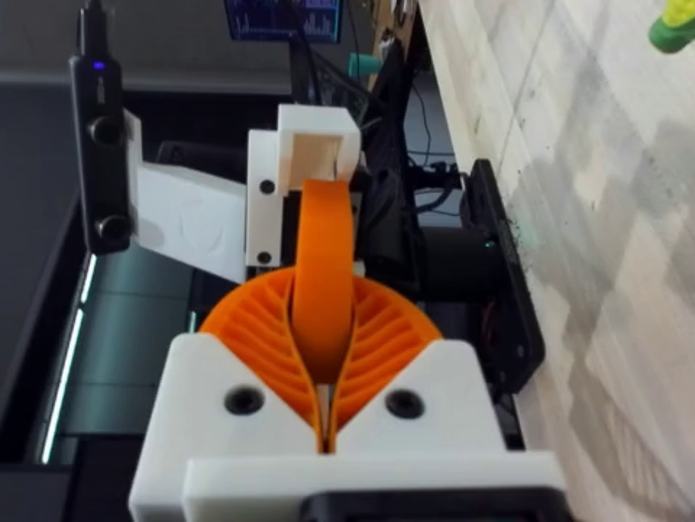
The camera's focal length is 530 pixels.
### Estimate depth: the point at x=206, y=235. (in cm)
31.7 cm

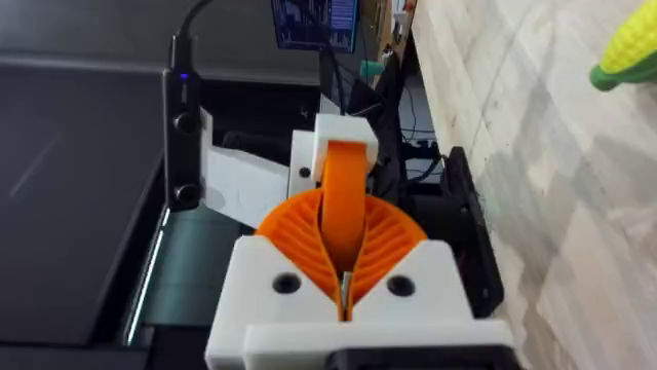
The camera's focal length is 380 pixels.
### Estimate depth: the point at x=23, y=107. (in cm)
319.5 cm

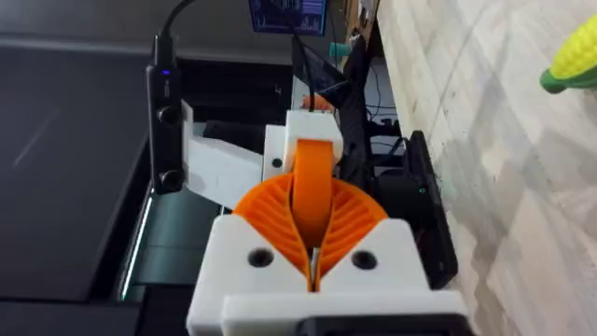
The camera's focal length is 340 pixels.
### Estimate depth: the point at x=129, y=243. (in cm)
267.9 cm

